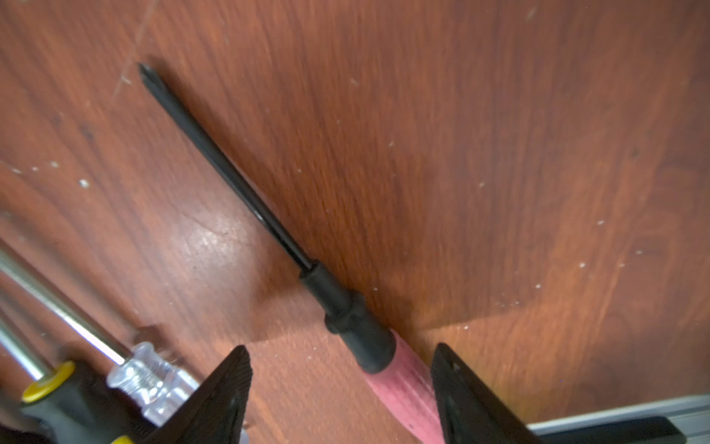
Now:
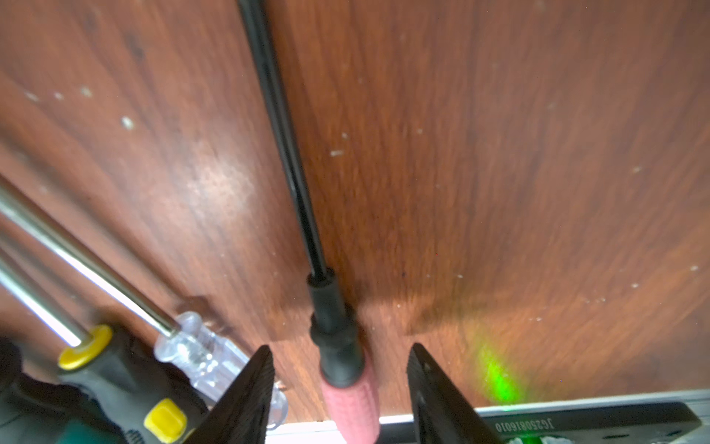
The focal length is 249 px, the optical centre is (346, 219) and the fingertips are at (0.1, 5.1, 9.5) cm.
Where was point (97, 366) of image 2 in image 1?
[55, 398]
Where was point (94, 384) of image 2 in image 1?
[53, 417]
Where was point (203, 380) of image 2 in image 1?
[154, 407]
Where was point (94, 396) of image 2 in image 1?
[52, 431]
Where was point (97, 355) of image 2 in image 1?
[57, 387]
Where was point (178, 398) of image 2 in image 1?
[136, 436]
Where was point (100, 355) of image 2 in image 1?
[60, 387]
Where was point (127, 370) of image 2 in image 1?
[85, 404]
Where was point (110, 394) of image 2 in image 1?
[66, 428]
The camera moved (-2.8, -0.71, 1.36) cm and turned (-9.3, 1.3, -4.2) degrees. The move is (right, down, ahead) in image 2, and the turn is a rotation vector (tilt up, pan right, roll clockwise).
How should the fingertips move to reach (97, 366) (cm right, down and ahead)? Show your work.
Same point in image 1: (55, 398)
Lens distortion: small
Corrected for the turn = (55, 398) rotated by (9.3, -1.3, 4.2) degrees = (58, 327)
Shift in x = 58 - 97 = -39 px
Pixels from centre = 58 - 346 = -288 px
Depth = (focal length * move right - pixels from centre * move ahead) / shift = (249 * (-2.8) - (-288) * 1.36) / (-39) = (-697.2 - (-391.68)) / (-39) = -305.52 / (-39) = 7.8 cm
Right of the camera ≈ -7.9 cm
Down from the camera ≈ 4.3 cm
Offset = (right, down, depth) - fingertips = (-7.9, 4.3, 7.8) - (0.1, 5.1, 9.5) = (-8.0, -0.8, -1.7) cm
Between the fingers? no
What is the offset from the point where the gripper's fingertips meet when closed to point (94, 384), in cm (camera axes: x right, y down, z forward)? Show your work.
Same point in image 1: (53, 417)
Lens distortion: small
Corrected for the turn = (53, 417) rotated by (9.3, -1.3, 4.2) degrees = (58, 343)
Shift in y = 343 - 384 = -41 px
Pixels from centre = 343 - 219 = 124 px
Depth = (focal length * move down - pixels from centre * move ahead) / shift = (249 * (-0.71) - 124 * 1.36) / (-41) = (-176.79 - 168.64) / (-41) = -345.43 / (-41) = 8.4 cm
Right of the camera ≈ -8.6 cm
Down from the camera ≈ 5.2 cm
Offset = (right, down, depth) - fingertips = (-8.6, 5.2, 8.4) - (0.1, 5.1, 9.5) = (-8.7, 0.1, -1.1) cm
Between the fingers? no
